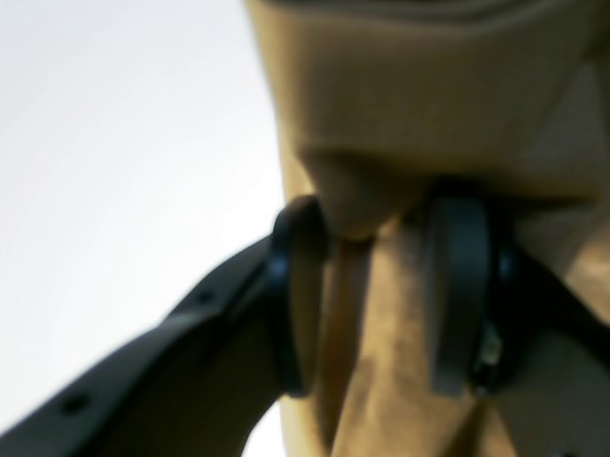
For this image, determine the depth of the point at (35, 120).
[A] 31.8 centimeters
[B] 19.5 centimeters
B
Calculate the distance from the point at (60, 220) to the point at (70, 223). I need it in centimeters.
0.5 centimeters
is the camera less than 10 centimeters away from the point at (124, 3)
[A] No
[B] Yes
A
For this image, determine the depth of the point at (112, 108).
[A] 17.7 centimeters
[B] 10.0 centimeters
A
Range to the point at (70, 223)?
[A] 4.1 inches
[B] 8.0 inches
B
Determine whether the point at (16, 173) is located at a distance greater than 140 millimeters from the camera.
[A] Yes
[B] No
A
